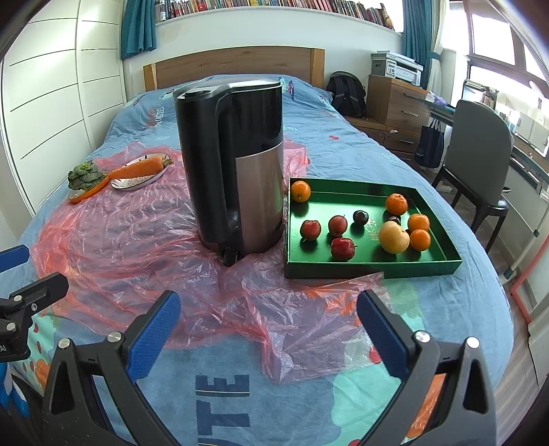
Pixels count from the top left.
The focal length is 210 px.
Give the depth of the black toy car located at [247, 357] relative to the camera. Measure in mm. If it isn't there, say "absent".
absent
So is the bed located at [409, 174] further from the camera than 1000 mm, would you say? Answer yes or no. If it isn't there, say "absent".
no
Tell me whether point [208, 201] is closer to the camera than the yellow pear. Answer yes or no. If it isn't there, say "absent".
yes
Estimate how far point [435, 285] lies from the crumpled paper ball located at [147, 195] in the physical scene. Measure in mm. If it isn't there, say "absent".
absent
